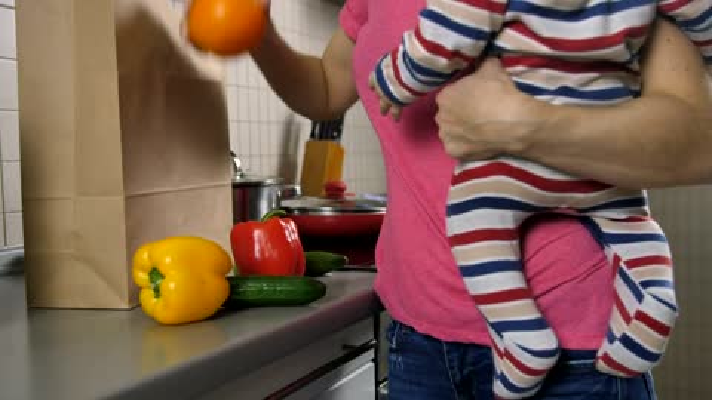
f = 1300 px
Query: What's the z-distance of the red bell pepper seen at (267, 246) from the camera? Roughly is fine.
Result: roughly 153 centimetres
Query: Would the yellow bell pepper seen at (181, 279) be more than 70 centimetres from the camera in this shot?
Result: yes
Query: What's the depth of pixel (261, 294) in this frame? Roughly is fine.
Result: roughly 141 centimetres
Query: Find the distance between the red bell pepper seen at (267, 246) and the yellow bell pepper seen at (181, 279). Roughly is fine.
Result: roughly 19 centimetres
